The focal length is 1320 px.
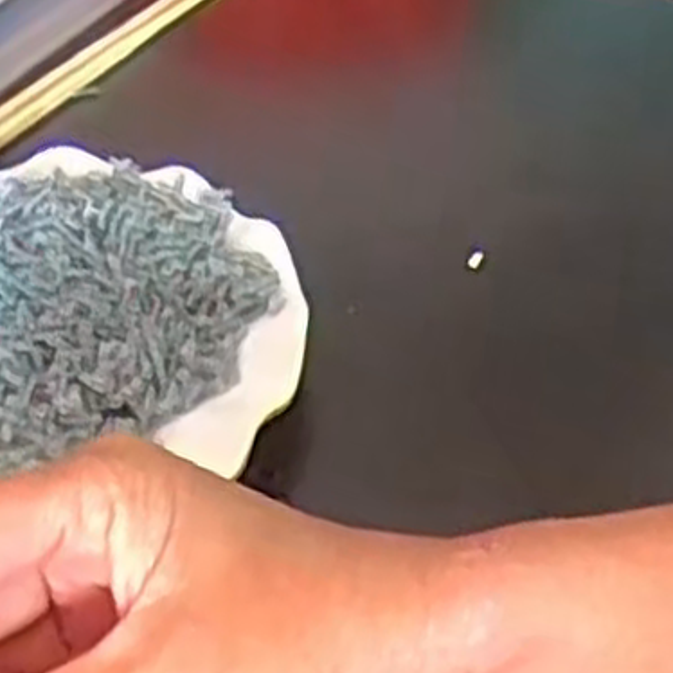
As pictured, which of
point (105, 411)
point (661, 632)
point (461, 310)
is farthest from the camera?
point (461, 310)

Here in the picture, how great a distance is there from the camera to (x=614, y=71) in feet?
2.16

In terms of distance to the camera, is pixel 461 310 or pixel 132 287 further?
pixel 461 310

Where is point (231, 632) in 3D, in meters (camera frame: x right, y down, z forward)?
(-0.022, 0.061, 0.278)

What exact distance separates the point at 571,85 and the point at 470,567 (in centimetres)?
41.7

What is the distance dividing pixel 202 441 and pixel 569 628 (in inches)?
5.74

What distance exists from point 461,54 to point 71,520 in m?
0.49

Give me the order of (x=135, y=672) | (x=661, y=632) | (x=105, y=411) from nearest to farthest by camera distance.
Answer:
(x=135, y=672) < (x=661, y=632) < (x=105, y=411)

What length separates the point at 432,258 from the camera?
0.49 metres

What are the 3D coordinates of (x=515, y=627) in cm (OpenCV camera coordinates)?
(4.0, 6.4, 29.5)

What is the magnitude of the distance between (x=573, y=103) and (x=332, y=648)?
424 millimetres

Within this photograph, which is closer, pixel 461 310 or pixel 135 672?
pixel 135 672

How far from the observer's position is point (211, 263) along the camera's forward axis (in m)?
0.45

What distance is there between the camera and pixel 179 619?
0.28 m

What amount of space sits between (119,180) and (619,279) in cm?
19.2

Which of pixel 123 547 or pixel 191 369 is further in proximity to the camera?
pixel 191 369

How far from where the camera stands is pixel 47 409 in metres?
0.42

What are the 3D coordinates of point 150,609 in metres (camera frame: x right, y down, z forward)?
(-0.039, 0.057, 0.283)

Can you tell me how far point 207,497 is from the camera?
0.30 m

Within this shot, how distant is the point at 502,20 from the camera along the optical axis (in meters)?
0.70

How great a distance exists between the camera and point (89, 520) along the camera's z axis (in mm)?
288

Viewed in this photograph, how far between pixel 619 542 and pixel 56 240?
0.23 metres

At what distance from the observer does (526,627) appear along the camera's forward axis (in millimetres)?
296
